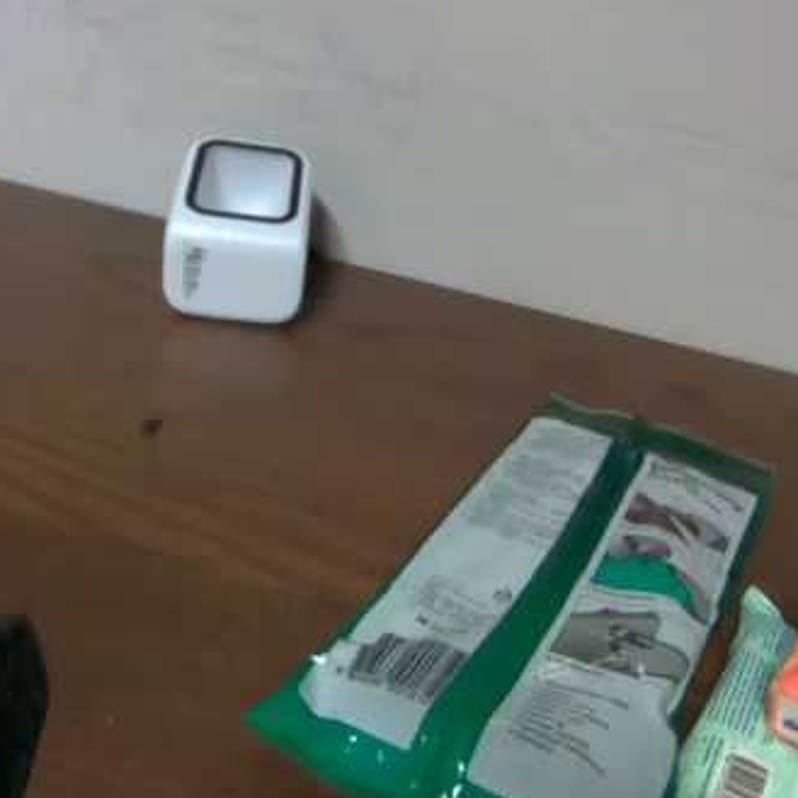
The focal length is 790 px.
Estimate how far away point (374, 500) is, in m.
0.385
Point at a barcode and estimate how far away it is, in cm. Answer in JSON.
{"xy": [411, 665], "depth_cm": 28.1}
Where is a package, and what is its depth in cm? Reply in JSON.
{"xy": [486, 704], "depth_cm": 26.6}
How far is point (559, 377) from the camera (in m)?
0.531
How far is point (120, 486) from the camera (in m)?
0.362
